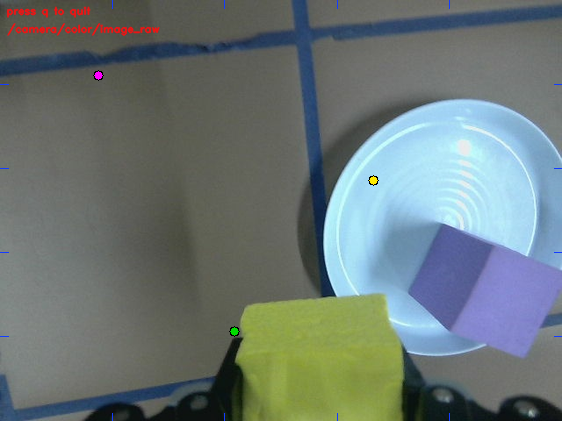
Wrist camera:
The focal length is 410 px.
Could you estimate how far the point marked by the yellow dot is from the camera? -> 11.3 in
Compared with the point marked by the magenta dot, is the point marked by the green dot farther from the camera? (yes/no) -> yes
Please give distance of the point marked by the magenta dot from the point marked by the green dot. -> 7.8 in
